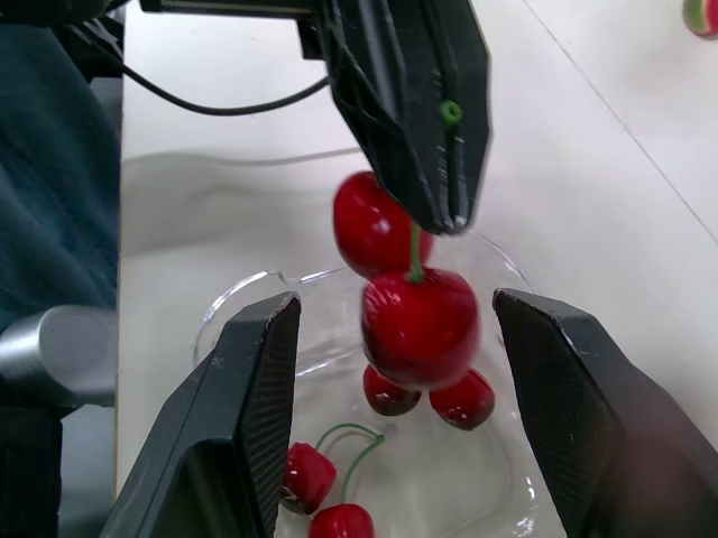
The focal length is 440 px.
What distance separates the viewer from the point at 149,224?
0.298m

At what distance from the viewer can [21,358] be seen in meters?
0.360

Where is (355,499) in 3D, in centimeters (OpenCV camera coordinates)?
(-0.2, 11.2, 21.4)

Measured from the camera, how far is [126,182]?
0.318 m

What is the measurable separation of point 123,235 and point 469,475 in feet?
0.849

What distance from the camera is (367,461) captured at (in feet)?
0.728

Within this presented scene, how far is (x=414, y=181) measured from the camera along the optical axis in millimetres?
78

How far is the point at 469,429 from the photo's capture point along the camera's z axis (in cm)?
21.9

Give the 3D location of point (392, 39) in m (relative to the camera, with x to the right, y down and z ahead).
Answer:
(0.006, -0.042, 0.080)

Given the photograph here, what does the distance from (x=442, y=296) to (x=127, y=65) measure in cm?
39.8

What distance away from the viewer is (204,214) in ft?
0.988

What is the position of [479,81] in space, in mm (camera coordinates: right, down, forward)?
(23, -36, 85)

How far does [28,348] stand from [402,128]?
1.351 feet

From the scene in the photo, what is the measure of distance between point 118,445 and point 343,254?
191mm

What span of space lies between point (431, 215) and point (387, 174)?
0.046 feet

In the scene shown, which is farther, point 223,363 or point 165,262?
point 165,262

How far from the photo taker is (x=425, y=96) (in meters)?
0.081

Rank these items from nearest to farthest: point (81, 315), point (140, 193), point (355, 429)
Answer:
point (355, 429)
point (140, 193)
point (81, 315)

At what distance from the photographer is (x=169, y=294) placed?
27.1 cm

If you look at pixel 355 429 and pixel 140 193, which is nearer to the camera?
pixel 355 429

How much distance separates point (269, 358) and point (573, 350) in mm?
48

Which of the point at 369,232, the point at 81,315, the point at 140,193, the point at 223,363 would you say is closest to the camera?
the point at 223,363

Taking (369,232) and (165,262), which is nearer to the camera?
(369,232)
